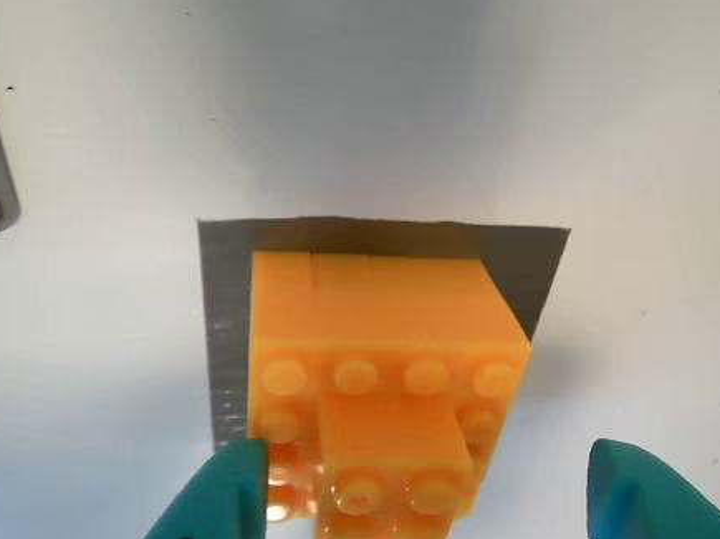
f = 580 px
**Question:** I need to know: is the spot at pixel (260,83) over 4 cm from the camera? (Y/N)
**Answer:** Y

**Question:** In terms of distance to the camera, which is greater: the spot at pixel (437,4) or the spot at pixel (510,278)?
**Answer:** the spot at pixel (510,278)

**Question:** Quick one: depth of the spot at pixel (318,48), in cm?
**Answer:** ~6.9 cm

